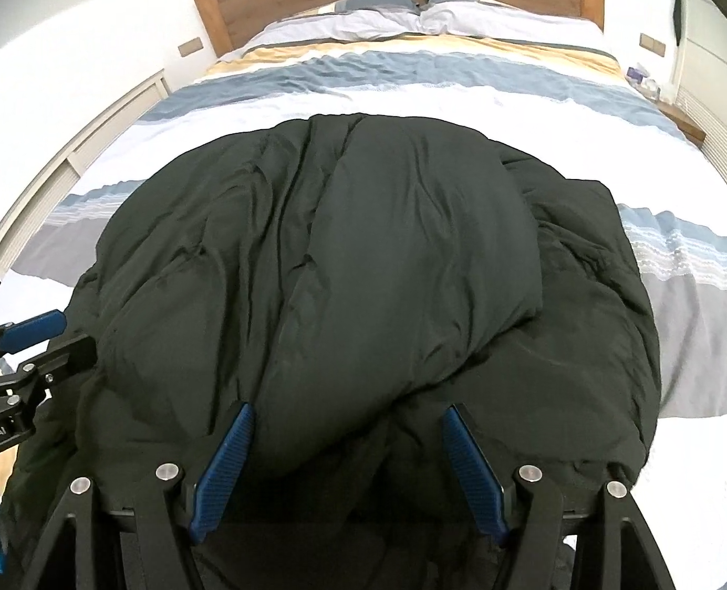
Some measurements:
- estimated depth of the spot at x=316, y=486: 11.3 cm
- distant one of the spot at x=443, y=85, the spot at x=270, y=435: The spot at x=443, y=85
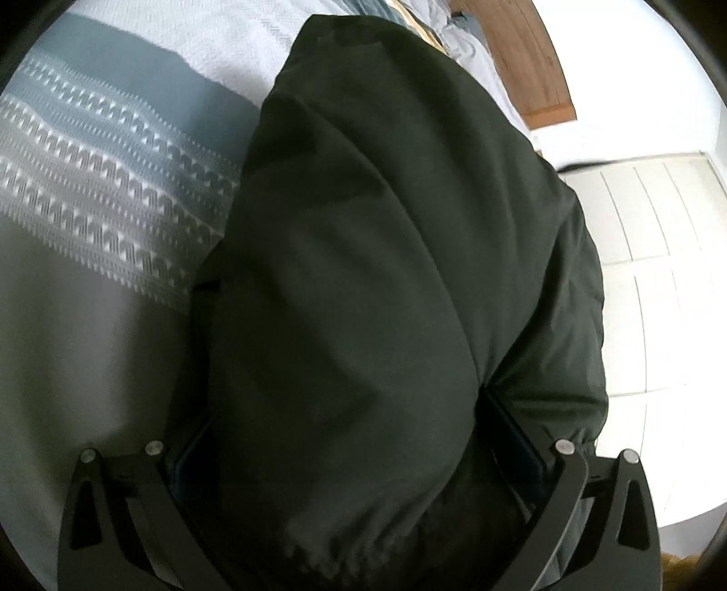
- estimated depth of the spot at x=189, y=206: 9.3 cm
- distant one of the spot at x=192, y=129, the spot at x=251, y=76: The spot at x=251, y=76
